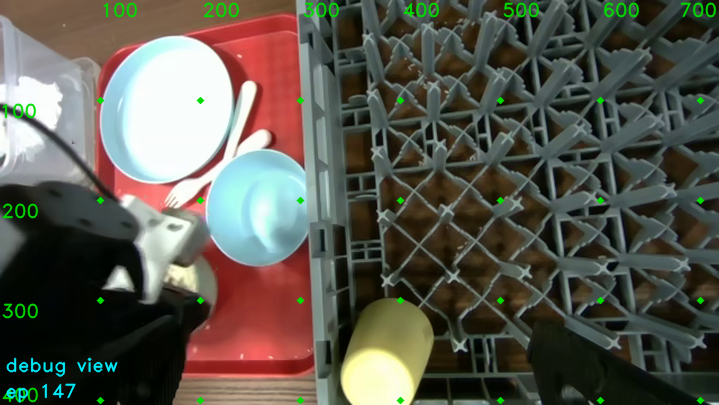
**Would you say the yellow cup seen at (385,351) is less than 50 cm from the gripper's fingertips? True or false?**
True

